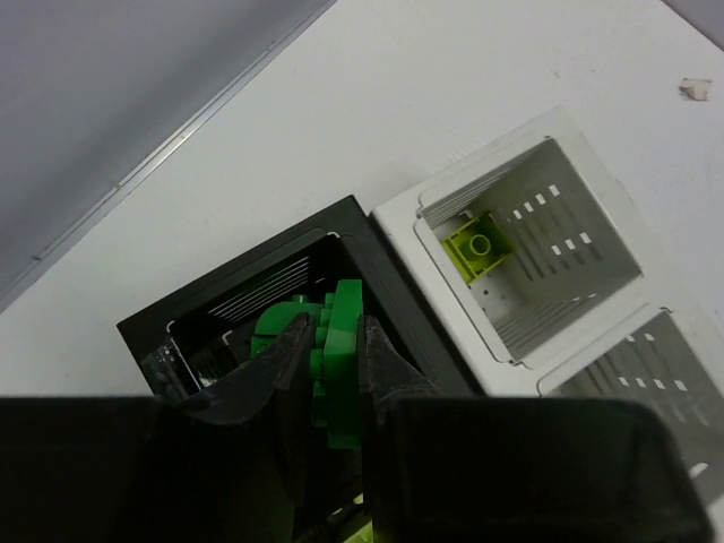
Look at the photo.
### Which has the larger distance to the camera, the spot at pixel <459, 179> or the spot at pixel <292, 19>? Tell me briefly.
The spot at pixel <292, 19> is further.

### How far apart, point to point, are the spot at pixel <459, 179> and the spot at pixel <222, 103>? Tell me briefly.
It's about 21.6 cm.

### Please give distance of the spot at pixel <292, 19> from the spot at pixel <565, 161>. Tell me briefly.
Somewhere around 27.3 cm.

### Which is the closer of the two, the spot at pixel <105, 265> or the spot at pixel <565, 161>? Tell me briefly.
Looks like the spot at pixel <565, 161>.

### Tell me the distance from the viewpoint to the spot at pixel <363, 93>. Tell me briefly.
The spot at pixel <363, 93> sits about 34.0 cm away.

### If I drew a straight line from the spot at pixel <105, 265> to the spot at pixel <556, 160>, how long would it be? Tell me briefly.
I get 28.0 cm.

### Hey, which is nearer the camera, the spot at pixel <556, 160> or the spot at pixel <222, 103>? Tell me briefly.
The spot at pixel <556, 160> is nearer.

